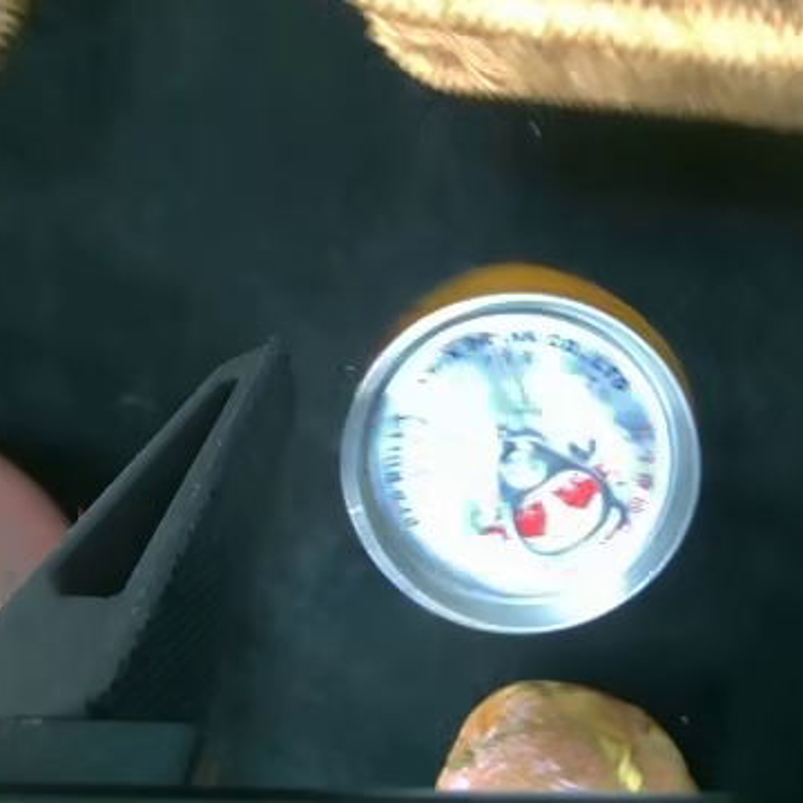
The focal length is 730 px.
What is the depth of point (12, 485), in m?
0.182
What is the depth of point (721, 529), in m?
0.214
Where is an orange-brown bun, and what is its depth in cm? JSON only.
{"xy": [552, 748], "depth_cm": 20.0}
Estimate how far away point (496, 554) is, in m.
0.134
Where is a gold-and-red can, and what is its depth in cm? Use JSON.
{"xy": [523, 458], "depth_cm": 12.8}
